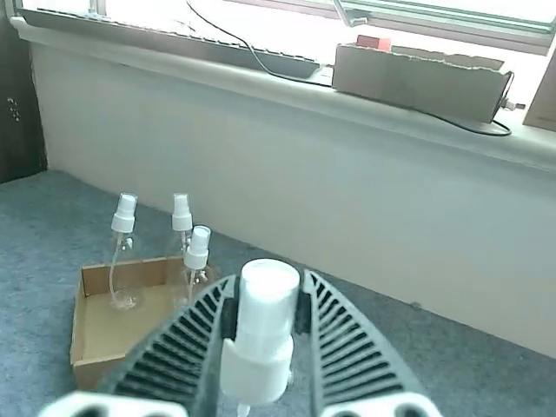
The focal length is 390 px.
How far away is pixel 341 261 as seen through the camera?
1.896 ft

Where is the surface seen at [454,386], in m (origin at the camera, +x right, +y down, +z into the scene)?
(0.188, 0.199, 0.441)

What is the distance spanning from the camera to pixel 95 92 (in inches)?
25.43

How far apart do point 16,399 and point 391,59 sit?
494mm

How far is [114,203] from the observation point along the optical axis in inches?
27.16

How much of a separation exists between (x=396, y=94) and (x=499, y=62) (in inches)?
5.45

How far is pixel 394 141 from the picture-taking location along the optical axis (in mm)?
477

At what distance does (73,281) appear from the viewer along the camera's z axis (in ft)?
1.666

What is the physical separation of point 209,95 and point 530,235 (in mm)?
448

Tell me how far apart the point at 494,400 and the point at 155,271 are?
427mm

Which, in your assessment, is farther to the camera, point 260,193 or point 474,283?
point 260,193

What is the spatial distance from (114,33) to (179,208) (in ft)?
0.958

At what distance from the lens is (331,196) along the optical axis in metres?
0.543

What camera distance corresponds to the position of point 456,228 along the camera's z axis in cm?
48.8

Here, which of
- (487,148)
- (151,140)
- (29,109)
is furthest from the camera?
(29,109)

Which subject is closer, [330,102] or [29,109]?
[330,102]

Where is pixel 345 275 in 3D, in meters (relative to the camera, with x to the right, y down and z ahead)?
(0.086, 0.100, 0.584)

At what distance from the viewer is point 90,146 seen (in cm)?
70.3

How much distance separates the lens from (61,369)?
395 mm

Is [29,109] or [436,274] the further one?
[29,109]

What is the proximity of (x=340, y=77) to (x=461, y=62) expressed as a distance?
15.2 cm

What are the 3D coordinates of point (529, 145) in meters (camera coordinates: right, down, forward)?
(0.242, -0.063, 0.393)

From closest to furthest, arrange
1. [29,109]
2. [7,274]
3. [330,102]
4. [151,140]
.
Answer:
[330,102] < [7,274] < [151,140] < [29,109]
